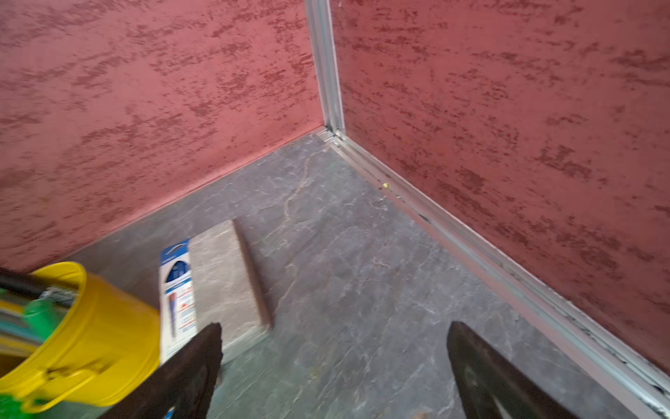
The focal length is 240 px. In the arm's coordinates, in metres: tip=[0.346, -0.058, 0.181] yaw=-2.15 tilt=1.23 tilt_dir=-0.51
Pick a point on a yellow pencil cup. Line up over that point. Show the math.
Yellow pencil cup: pixel (90, 325)
Spot straight below the gripper: (366, 399)
Gap right in the picture ≈ -0.216 m
Gap up in the picture ≈ 0.037 m
Picture right, in the arm's axes = (cos(yaw), sin(yaw)) = (cos(-2.15), sin(-2.15)) = (-0.547, -0.837)
Picture up, in the arm's axes = (-sin(yaw), cos(yaw)) = (0.837, -0.547)
Move = gap right · picture right + gap up · picture up = -0.216 · (-0.547, -0.837) + 0.037 · (0.837, -0.547) = (0.149, 0.161) m
Target = tip + move = (0.346, -0.058) + (0.149, 0.161) = (0.495, 0.103) m
Distance to move = √(0.149² + 0.161²) = 0.219 m
Lined up before moving (within 0.02 m)? 0.219 ≥ 0.02, so no
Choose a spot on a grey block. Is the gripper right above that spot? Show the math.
Grey block: pixel (224, 271)
Spot straight below the gripper: (366, 399)
Gap right in the picture ≈ -0.156 m
Gap up in the picture ≈ 0.112 m
Picture right, in the arm's axes = (cos(yaw), sin(yaw)) = (cos(-2.15), sin(-2.15)) = (-0.547, -0.837)
Picture up, in the arm's axes = (-sin(yaw), cos(yaw)) = (0.837, -0.547)
Move = gap right · picture right + gap up · picture up = -0.156 · (-0.547, -0.837) + 0.112 · (0.837, -0.547) = (0.179, 0.069) m
Target = tip + move = (0.346, -0.058) + (0.179, 0.069) = (0.525, 0.011) m
Distance to move = √(0.179² + 0.069²) = 0.192 m
Lined up (within 0.02 m)? 0.192 ≥ 0.02, so no
